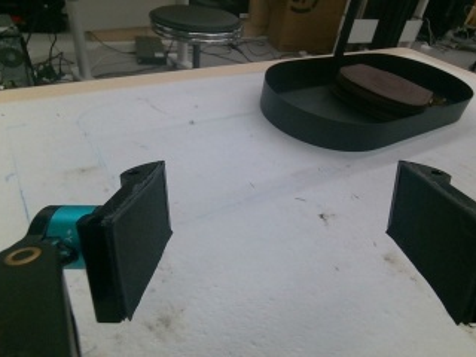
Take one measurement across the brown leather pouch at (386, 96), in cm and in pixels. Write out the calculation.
Physical span ≈ 10.3 cm
Edge pixels: (337, 75), (421, 112)
Span in the image = √((421 - 337)² + (112 - 75)²) = 92 px
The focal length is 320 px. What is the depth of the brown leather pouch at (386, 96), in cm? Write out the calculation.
Distance = focal length · physical span / span in the image = 320 · 10.3 / 92 = 35.8 cm
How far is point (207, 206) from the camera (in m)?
0.22
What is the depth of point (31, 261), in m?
0.06
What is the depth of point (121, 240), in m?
0.07
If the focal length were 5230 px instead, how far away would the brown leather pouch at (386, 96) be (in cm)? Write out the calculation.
Distance = focal length · physical span / span in the image = 5230 · 10.3 / 92 = 585.5 cm
